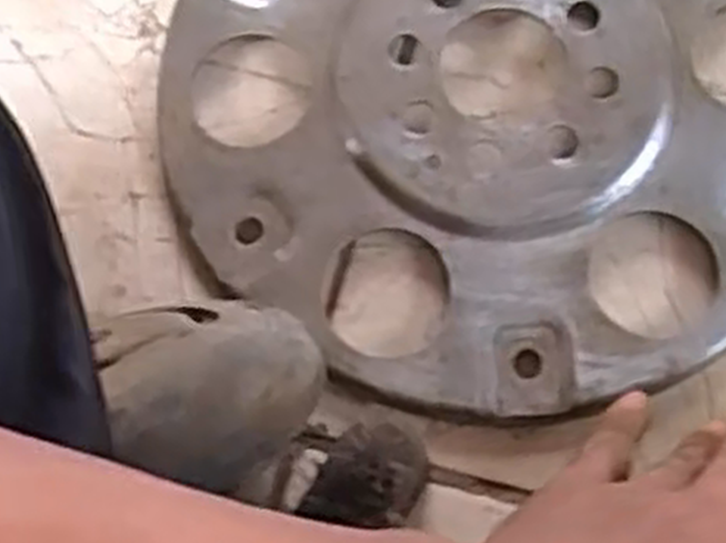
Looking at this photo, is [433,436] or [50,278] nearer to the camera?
[50,278]

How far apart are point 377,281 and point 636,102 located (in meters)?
0.120

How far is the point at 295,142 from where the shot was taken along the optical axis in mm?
460

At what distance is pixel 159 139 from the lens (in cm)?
47.3

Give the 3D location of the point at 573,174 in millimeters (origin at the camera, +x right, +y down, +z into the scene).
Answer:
(79, -36, 437)

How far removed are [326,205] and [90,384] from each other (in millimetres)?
154

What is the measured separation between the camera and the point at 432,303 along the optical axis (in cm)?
44.8

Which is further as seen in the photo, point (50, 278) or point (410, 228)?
point (410, 228)

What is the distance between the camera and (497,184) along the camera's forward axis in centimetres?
44.2

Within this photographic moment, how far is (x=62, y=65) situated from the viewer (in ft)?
1.609

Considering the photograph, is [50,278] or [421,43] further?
[421,43]

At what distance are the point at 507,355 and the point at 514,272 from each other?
0.031 m

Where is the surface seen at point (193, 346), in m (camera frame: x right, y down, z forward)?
(-0.051, 0.022, 0.363)

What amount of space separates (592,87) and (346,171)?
0.100 meters

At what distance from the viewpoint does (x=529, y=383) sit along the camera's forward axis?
0.423 metres

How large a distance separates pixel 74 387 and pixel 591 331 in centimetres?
19.2

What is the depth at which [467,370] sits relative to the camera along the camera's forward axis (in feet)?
1.407

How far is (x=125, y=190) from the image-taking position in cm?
47.2

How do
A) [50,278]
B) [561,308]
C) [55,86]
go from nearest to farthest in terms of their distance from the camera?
[50,278] → [561,308] → [55,86]

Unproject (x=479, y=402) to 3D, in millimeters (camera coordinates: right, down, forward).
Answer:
(42, 47, 425)

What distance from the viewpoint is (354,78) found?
1.506 feet

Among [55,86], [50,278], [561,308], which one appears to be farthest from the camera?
[55,86]
